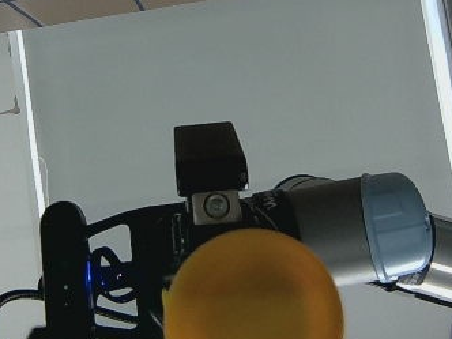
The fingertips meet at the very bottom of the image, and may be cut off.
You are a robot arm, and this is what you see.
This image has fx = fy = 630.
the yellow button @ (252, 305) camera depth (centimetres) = 14.0
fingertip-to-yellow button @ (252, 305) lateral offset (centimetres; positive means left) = 0.2
